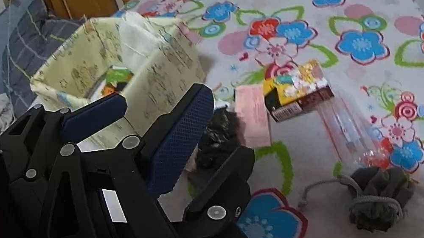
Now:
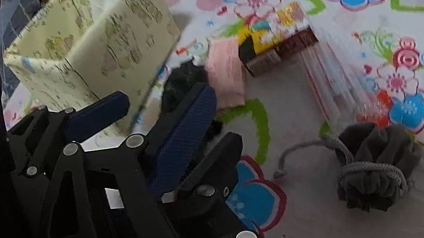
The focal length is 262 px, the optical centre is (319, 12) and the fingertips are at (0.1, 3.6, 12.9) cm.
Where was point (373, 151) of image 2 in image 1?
[377, 188]
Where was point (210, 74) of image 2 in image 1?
[239, 119]
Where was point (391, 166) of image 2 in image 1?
[391, 198]
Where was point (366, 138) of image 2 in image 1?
[372, 178]
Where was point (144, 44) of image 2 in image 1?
[177, 88]
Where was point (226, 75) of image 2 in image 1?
[253, 121]
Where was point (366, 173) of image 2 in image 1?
[372, 204]
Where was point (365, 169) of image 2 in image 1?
[371, 200]
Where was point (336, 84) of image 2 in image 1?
[348, 133]
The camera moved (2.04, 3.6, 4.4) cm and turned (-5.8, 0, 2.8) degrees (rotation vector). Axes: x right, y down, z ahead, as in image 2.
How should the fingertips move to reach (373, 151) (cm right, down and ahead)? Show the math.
In image 1: (377, 188)
Lens distortion: too large to triangulate
Estimated depth ≈ 13.9 cm
Right of the camera ≈ 3.2 cm
Down from the camera ≈ 8.4 cm
From the fingertips = (right, down, depth) - fingertips = (3.2, 8.4, 13.9) - (0.1, 3.6, 12.9) = (3.1, 4.8, 1.0) cm
Between the fingers? no
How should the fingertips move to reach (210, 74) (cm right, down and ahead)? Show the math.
In image 1: (239, 119)
Lens distortion: significant, but it mostly cancels in the depth
Without the rotation = (239, 119) rotated by (5.8, 0, -2.8) degrees = (246, 93)
Disparity in x = 246 - 210 = 36 px
Pixels from centre = 246 - 319 = -73 px
Depth = (focal length × move right - pixels from centre × move ahead) / disparity = (262 × 2.04 - (-73) × 4.4) / 36 = (534.48 - (-321.2)) / 36 = 855.68 / 36 = 23.8 cm
Right of the camera ≈ -10.9 cm
Down from the camera ≈ 6.2 cm
From the fingertips = (right, down, depth) - fingertips = (-10.9, 6.2, 23.8) - (0.1, 3.6, 12.9) = (-11.0, 2.6, 10.9) cm
Between the fingers? no
